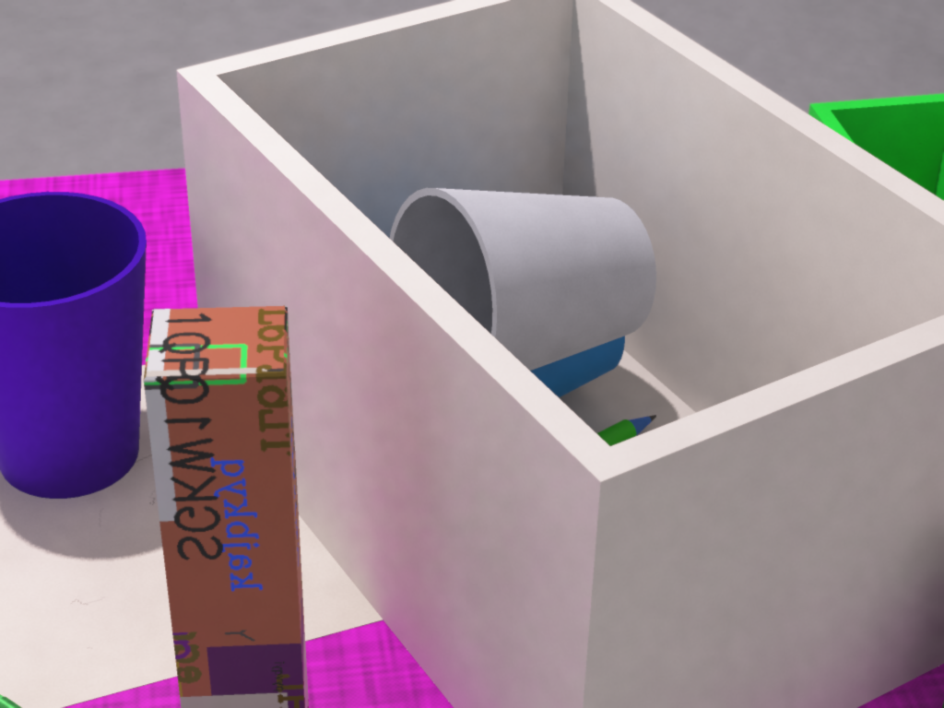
Between the point at (141, 206) and the cup at (69, 342), what's closest to the camera? Reply in plain English.
=> The cup at (69, 342) is in front.
Work out how much farther the point at (328, 21) lies from the camera than the point at (755, 240) does. Reply in plain English.
=> 85.7 inches farther.
Tell me the distance from the viewpoint to the point at (625, 105). Reply in plain English.
=> Depth: 31.2 inches.
What's the depth of the point at (222, 300) in this frame? Reply in plain English.
=> 30.0 inches.
Does the point at (443, 703) lie beyond 10 inches of the camera? Write 1 for yes and 0 for no.
=> 1
Please estimate how far the point at (222, 300) lies from the point at (328, 21). Reply in plain English.
=> Best guess: 87.4 inches.
In this picture, how far from the camera is the point at (331, 123)? Reply in plain English.
=> Around 30.2 inches.
